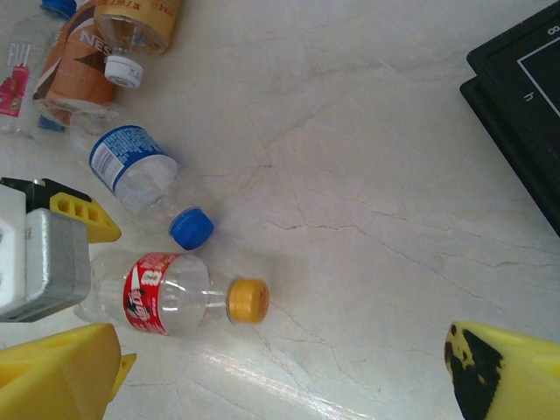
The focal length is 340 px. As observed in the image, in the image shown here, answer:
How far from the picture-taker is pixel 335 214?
251 millimetres

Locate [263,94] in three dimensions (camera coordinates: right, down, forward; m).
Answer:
(-0.010, -0.098, 0.288)

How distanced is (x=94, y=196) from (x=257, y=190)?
187mm

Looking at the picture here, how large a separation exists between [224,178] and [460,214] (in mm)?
181

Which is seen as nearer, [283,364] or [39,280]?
[39,280]

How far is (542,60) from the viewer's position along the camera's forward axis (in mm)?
178

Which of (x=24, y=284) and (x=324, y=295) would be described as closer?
(x=24, y=284)

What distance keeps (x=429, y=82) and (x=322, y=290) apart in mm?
164

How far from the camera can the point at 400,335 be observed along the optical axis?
22.4 centimetres

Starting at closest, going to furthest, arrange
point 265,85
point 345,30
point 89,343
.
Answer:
point 89,343 → point 345,30 → point 265,85

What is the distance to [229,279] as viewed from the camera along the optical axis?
10.94 inches

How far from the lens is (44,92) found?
300 mm

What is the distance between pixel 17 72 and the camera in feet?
1.116

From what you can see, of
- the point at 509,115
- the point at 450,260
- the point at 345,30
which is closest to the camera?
the point at 509,115

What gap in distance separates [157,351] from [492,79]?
0.315 meters

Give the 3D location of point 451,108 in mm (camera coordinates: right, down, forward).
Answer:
(118, -69, 230)

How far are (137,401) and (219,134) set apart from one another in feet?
0.801

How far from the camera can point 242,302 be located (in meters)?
0.225

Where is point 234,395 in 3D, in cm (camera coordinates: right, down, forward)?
(-3.2, 14.3, 26.4)

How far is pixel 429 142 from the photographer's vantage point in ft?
0.763

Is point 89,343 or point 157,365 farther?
point 157,365

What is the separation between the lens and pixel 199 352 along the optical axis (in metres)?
0.281

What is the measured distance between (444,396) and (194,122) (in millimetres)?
284
